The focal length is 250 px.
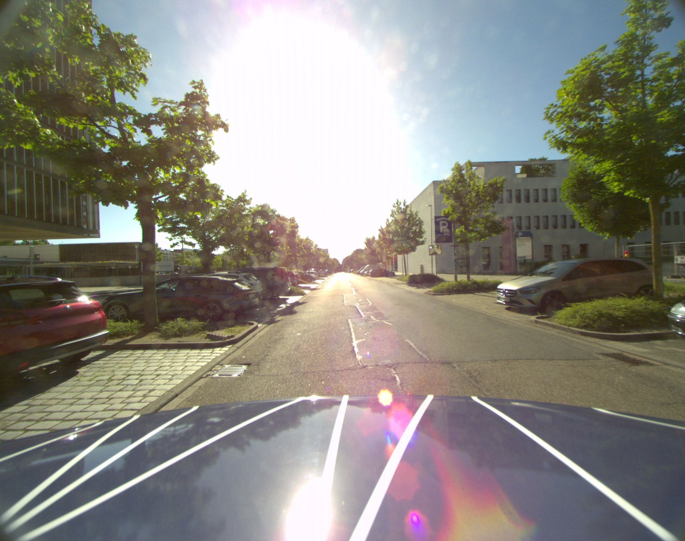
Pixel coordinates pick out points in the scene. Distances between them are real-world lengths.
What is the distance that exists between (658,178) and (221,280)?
11659 mm

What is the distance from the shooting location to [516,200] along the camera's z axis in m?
41.1

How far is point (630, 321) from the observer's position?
5.24 meters

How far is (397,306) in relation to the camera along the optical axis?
1037cm

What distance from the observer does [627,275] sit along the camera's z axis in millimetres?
7400

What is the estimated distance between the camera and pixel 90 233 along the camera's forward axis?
2224 cm

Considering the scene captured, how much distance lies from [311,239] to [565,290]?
24.2 meters

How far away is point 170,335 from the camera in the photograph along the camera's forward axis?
596cm

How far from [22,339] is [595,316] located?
32.9 ft

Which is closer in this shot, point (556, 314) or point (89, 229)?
point (556, 314)

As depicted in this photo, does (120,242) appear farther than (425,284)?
Yes

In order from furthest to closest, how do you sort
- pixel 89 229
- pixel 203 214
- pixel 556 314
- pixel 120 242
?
pixel 120 242, pixel 89 229, pixel 556 314, pixel 203 214

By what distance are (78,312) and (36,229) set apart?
2316 centimetres

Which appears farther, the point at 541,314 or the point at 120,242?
the point at 120,242

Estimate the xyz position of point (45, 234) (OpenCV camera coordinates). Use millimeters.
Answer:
(-23791, -2851, 20295)

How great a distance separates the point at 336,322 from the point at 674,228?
65762 millimetres

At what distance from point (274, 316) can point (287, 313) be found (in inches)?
30.2

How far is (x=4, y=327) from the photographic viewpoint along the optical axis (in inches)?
128

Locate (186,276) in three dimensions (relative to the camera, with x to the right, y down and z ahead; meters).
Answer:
(-15.02, 0.59, 24.23)

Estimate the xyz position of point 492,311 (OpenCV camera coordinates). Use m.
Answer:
(5.21, 1.43, 8.61)

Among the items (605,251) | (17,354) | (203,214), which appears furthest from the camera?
(605,251)

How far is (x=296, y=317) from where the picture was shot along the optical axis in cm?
920

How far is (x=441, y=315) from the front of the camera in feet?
26.6
